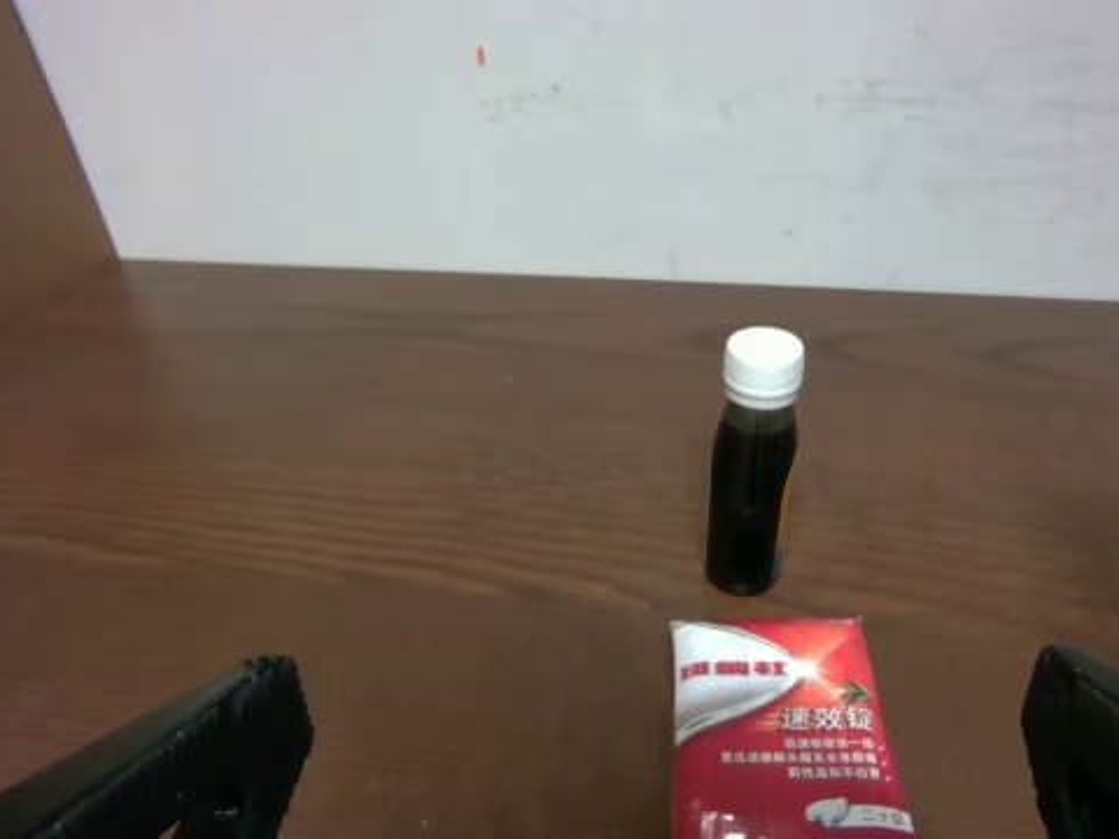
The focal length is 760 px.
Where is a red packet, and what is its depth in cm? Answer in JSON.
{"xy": [786, 723], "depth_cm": 23.6}
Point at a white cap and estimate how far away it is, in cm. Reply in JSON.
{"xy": [763, 364], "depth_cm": 27.6}
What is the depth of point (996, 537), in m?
0.360
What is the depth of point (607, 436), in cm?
43.5
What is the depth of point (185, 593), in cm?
33.5
